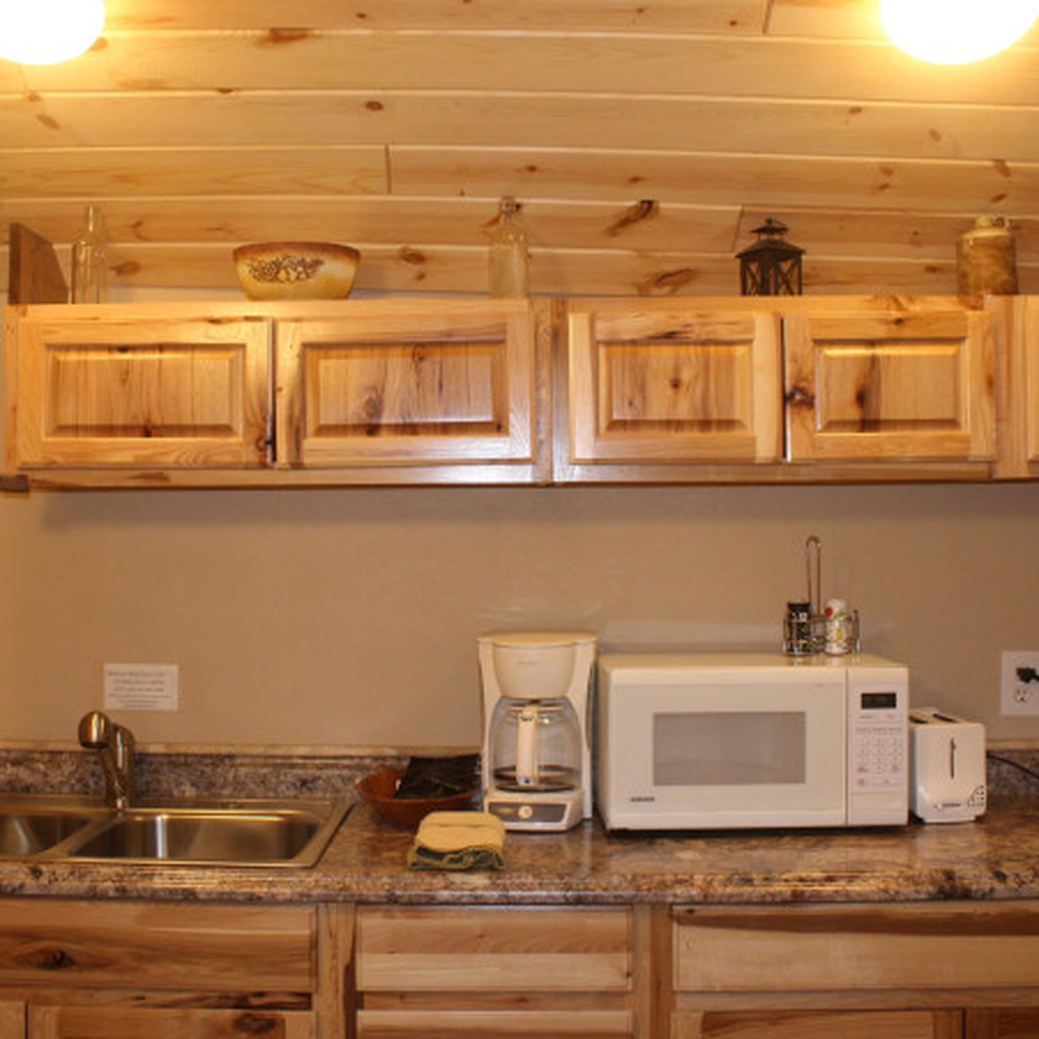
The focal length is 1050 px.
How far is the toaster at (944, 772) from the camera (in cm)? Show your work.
Edges: (935, 708), (935, 823)
True size ≈ 21.5 cm
Size in pixels = 823 - 708 = 115 px
Depth = focal length × true size / size in pixels = 1050 × 21.5 / 115 = 196.3 cm
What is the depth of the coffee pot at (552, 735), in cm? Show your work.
Edges: (537, 633), (537, 832)
True size ≈ 36.8 cm
Size in pixels = 832 - 633 = 199 px
Depth = focal length × true size / size in pixels = 1050 × 36.8 / 199 = 194.2 cm
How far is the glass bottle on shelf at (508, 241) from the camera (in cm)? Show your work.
Edges: (509, 196), (508, 299)
True size ≈ 20.1 cm
Size in pixels = √((509 - 508)² + (299 - 196)²) = 103 px
Depth = focal length × true size / size in pixels = 1050 × 20.1 / 103 = 204.9 cm
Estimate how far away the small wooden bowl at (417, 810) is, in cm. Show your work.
Edges: (359, 780), (465, 808)
True size ≈ 20.6 cm
Size in pixels = √((465 - 359)² + (808 - 780)²) = 110 px
Depth = focal length × true size / size in pixels = 1050 × 20.6 / 110 = 196.6 cm
